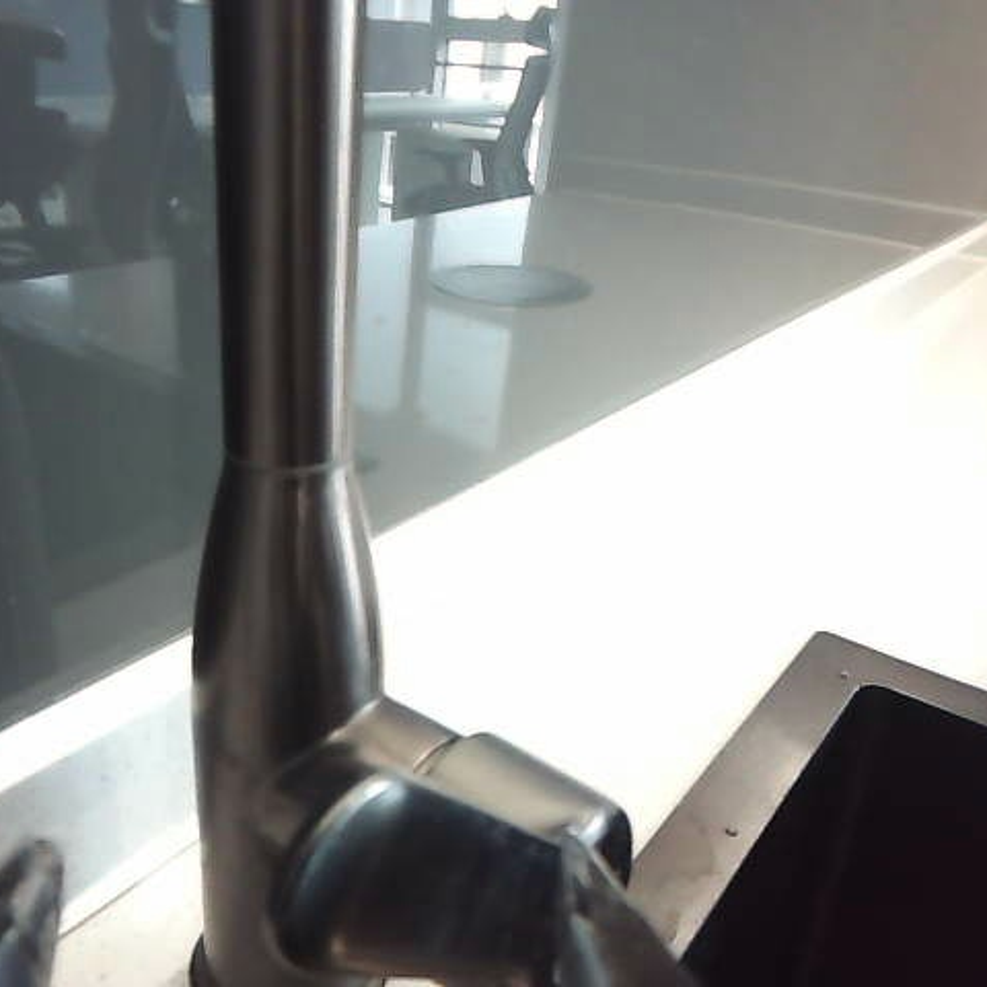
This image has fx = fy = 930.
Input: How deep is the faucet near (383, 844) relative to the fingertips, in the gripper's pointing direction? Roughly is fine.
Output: about 4 cm
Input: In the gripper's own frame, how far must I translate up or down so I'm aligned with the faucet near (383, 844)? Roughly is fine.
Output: down: 4 cm
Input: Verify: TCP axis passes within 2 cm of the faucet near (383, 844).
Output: no
